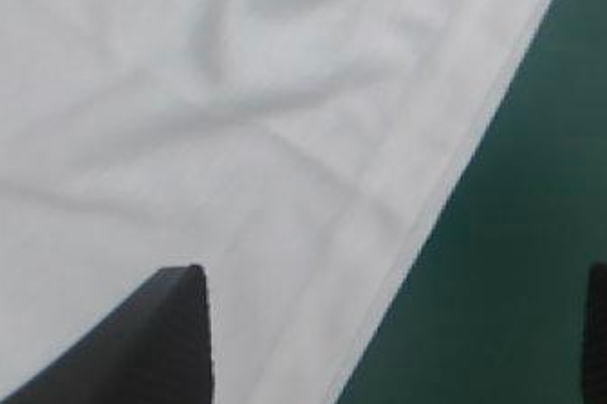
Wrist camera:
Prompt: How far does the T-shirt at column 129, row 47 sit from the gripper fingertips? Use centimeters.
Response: approximately 19.9 centimeters

